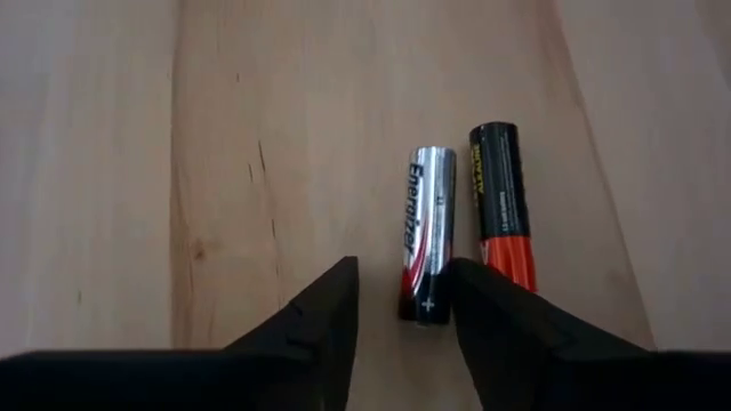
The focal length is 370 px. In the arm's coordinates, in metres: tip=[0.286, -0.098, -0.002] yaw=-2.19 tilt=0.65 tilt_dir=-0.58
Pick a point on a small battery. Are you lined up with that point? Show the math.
Small battery: at (432, 164)
Spot straight below the gripper: (402, 273)
Error right in the picture ~ 0.008 m
Error up in the picture ~ 0.028 m
Picture right, in the arm's axes = (cos(yaw), sin(yaw)) = (cos(-2.19), sin(-2.19)) = (-0.580, -0.814)
Picture up, in the arm's axes = (-sin(yaw), cos(yaw)) = (0.814, -0.580)
Move = error right * picture right + error up * picture up = 0.008 * (-0.580, -0.814) + 0.028 * (0.814, -0.580) = (0.018, -0.023) m
Target = tip + move = (0.286, -0.098) + (0.018, -0.023) = (0.304, -0.121) m
Distance to move = sqrt(0.018**2 + (-0.023)**2) = 0.029 m
Lined up (within 0.02 m)? 0.029 >= 0.02, so no
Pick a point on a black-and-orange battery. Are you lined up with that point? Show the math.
Black-and-orange battery: at (493, 136)
Spot straight below the gripper: (402, 273)
Error right in the picture ~ 0.025 m
Error up in the picture ~ 0.037 m
Picture right, in the arm's axes = (cos(yaw), sin(yaw)) = (cos(-2.19), sin(-2.19)) = (-0.580, -0.814)
Picture up, in the arm's axes = (-sin(yaw), cos(yaw)) = (0.814, -0.580)
Move = error right * picture right + error up * picture up = 0.025 * (-0.580, -0.814) + 0.037 * (0.814, -0.580) = (0.016, -0.042) m
Target = tip + move = (0.286, -0.098) + (0.016, -0.042) = (0.302, -0.140) m
Distance to move = sqrt(0.016**2 + (-0.042)**2) = 0.045 m
Lined up (within 0.02 m)? 0.045 >= 0.02, so no
